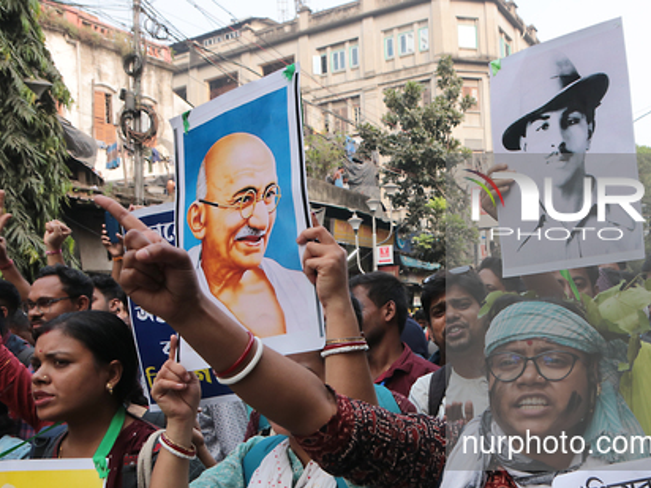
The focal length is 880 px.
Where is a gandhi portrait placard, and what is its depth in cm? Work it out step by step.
Location: (250, 210)
Endpoints: (234, 90), (269, 346)
Size in the image = sqrt((269 - 234)**2 + (346 - 90)**2) = 258 px
True size ~ 47.4 cm
Distance = focal length * true size / size in the image = 880 * 47.4 / 258 = 161.7 cm
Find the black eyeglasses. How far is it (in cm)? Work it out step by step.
Location: (541, 362)
Endpoints: (489, 367), (579, 359)
Size in the image = sqrt((579 - 489)**2 + (367 - 359)**2) = 90 px
True size ~ 12.2 cm
Distance = focal length * true size / size in the image = 880 * 12.2 / 90 = 119.3 cm
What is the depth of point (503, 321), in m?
1.193
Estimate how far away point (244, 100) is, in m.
1.625
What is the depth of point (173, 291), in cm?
112.3
